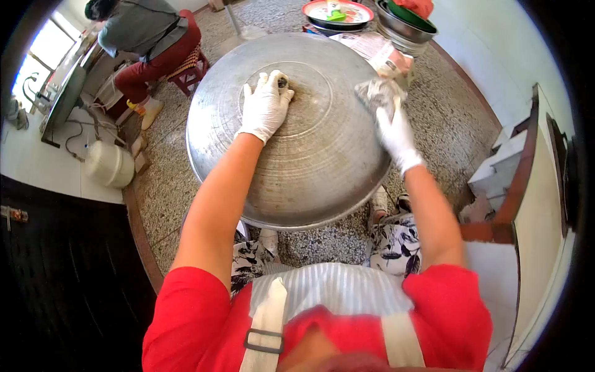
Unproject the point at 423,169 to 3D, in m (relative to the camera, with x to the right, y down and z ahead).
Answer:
(0.232, -0.026, 0.272)

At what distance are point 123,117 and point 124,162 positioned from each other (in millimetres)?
695

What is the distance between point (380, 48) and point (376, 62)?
0.109 meters

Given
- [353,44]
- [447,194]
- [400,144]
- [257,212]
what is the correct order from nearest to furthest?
1. [400,144]
2. [257,212]
3. [353,44]
4. [447,194]

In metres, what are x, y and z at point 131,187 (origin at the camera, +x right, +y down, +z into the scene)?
(-1.123, 0.023, 1.006)

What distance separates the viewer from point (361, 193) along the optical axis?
1.195ft

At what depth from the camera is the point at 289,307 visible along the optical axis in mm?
198

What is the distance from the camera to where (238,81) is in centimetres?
38.5

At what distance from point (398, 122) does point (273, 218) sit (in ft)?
1.034

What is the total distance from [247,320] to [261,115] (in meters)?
0.309

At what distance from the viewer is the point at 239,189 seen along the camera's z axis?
27.3cm

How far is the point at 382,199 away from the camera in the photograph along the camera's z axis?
77.0cm

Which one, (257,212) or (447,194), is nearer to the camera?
(257,212)

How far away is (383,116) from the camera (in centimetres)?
32.5

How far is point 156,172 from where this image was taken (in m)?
1.011

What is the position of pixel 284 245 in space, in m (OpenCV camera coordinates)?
(-0.025, 0.283, 0.855)

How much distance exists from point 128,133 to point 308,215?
169.7 cm

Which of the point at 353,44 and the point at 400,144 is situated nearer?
the point at 400,144

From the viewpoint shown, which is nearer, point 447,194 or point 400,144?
point 400,144

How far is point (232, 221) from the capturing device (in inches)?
10.35

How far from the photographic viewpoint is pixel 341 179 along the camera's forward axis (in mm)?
340

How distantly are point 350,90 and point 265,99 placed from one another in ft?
0.607

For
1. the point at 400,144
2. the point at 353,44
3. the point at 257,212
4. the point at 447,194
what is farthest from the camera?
the point at 447,194
